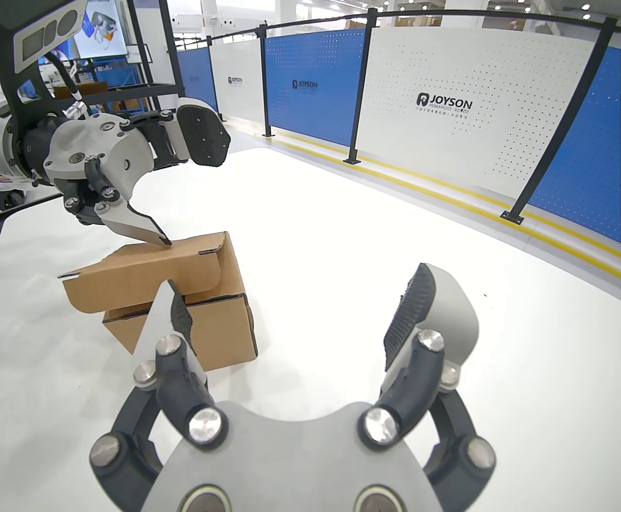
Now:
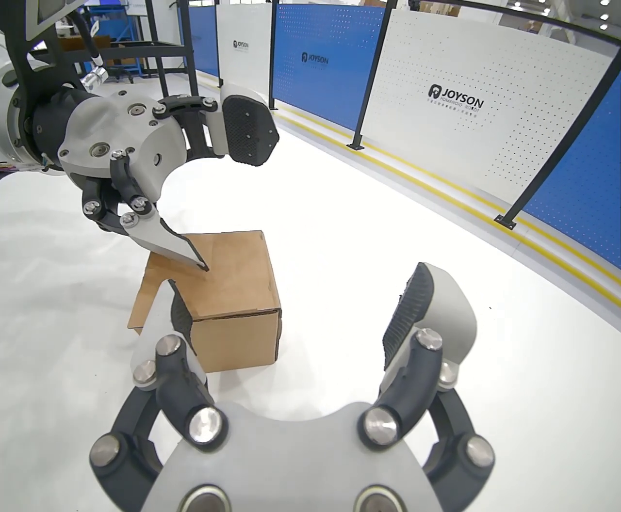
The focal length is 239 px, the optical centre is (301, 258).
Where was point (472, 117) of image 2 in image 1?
[463, 118]
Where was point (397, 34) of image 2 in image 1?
[380, 51]
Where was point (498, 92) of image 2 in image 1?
[485, 91]
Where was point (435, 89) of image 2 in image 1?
[423, 97]
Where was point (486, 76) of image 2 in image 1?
[471, 78]
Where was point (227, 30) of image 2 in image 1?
[221, 68]
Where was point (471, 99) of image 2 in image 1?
[460, 101]
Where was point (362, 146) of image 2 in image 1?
[358, 160]
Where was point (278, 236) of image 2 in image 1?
[267, 241]
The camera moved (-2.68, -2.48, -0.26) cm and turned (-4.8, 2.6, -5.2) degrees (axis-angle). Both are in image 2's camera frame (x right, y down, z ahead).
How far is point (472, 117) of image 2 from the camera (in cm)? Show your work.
Match in image 1: (463, 118)
Lens distortion: too large to triangulate
Estimated depth ≈ 154.5 cm
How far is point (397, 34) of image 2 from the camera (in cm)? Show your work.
Match in image 1: (380, 51)
Lens distortion: too large to triangulate
Estimated depth ≈ 165.3 cm
